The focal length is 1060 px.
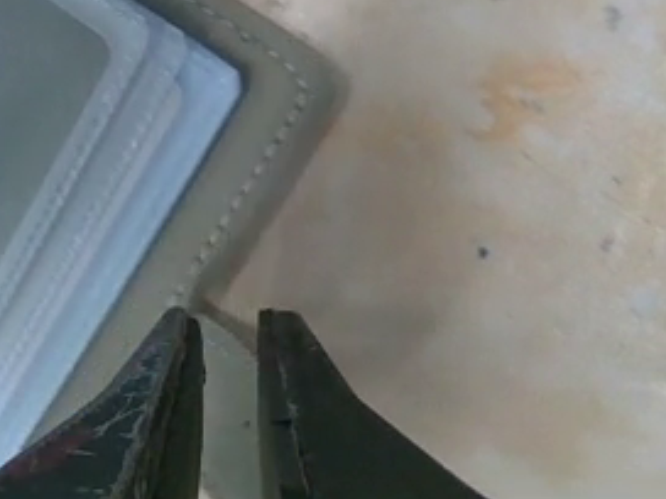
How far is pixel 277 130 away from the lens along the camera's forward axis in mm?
146

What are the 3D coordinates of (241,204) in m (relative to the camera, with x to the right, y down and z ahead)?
(-0.013, -0.007, 0.149)

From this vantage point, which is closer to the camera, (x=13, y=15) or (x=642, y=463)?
(x=13, y=15)

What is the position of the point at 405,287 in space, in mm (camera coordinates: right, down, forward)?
(10, 5, 153)

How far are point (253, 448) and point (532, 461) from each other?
41mm

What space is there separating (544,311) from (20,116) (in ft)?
0.253

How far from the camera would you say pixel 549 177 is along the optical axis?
0.478ft

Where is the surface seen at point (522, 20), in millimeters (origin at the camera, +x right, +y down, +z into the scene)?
(25, -30, 140)

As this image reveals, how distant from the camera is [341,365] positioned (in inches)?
6.21

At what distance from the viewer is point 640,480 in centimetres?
15.7

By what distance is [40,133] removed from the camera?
0.138 meters

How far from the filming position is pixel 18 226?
0.143 meters

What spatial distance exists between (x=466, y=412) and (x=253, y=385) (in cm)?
3.1

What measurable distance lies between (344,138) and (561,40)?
0.032 m

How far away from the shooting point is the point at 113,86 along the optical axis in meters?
0.135

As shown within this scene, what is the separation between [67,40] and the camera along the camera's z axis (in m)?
0.134

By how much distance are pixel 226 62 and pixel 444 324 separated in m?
0.048

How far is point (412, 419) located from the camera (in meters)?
0.159

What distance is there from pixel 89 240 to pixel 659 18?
3.20 inches
